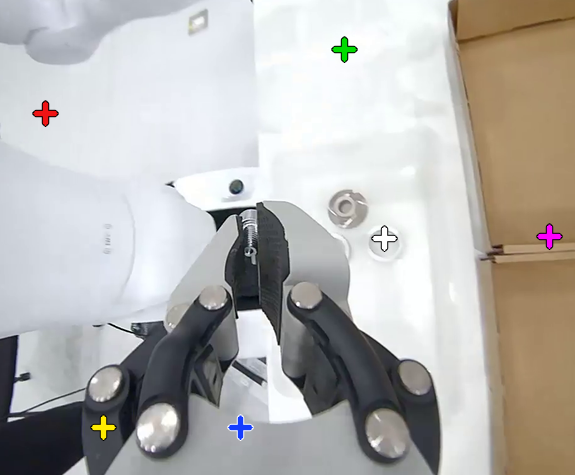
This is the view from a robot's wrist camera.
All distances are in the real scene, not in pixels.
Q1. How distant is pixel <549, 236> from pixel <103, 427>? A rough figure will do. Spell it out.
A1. forty-four centimetres

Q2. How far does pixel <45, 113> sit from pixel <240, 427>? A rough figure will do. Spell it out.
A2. two hundred sixty-two centimetres

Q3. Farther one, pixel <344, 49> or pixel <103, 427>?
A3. pixel <344, 49>

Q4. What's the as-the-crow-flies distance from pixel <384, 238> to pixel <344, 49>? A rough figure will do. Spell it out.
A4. thirty-one centimetres

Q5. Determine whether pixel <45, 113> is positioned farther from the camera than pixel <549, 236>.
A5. yes

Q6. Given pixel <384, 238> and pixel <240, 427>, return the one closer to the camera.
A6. pixel <240, 427>

